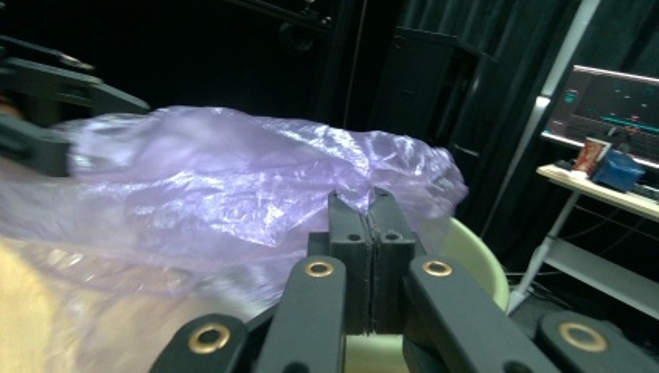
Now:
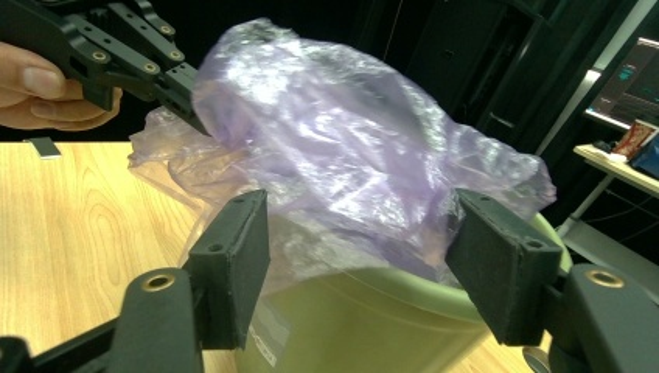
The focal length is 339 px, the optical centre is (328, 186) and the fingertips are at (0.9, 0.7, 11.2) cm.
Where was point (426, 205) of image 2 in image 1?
[306, 244]
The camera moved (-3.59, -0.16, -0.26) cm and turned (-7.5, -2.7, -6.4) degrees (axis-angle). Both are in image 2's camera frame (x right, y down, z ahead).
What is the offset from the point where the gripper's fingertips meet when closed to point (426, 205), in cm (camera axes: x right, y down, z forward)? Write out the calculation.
In image 1: (306, 244)
Lens distortion: small
Without the rotation = (306, 244) rotated by (7.5, 2.7, 6.4) degrees = (318, 197)
Shift in x = 318 - 426 = -108 px
Pixels from centre = 318 - 328 = -10 px
Depth = (focal length * move right - pixels from centre * move ahead) / shift = (339 * (-3.59) - (-10) * (-0.26)) / (-108) = (-1217.01 - 2.6) / (-108) = -1219.61 / (-108) = 11.3 cm
Right of the camera = (x - centre x) * depth / focal length = (426 - 328) * 11.3 / 339 = 3.3 cm
Down from the camera = (y - centre y) * depth / focal length = (205 - 186) * 11.3 / 339 = 0.6 cm
Offset = (right, down, depth) - fingertips = (3.3, 0.6, 11.3) - (0.9, 0.7, 11.2) = (2.4, -0.1, 0.1) cm
Is that point where the fingertips would close? maybe
